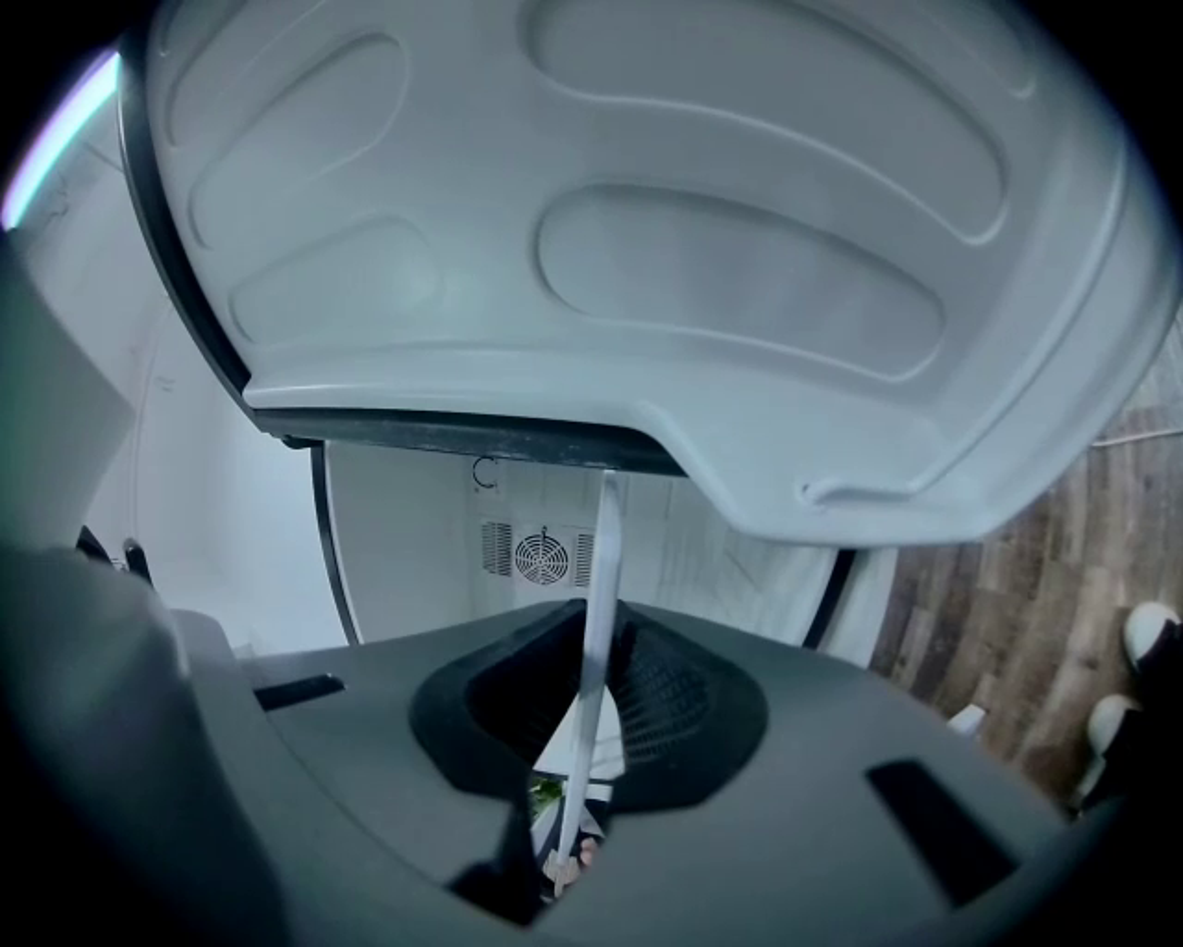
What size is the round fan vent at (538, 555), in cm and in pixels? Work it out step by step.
Actual span ≈ 8.0 cm
Edges: (525, 537), (557, 580)
Span in pixels = √((557 − 525)² + (580 − 537)²) = 54 px
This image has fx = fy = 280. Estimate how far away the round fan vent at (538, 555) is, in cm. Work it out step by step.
Depth = focal length × actual span / span in pixels = 280 × 8.0 / 54 = 41.5 cm
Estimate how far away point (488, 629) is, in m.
0.077
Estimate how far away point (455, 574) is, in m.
0.378
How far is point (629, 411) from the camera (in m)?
0.079
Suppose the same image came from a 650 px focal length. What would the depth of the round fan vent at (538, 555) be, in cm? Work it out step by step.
Depth = focal length × actual span / span in pixels = 650 × 8.0 / 54 = 96.3 cm
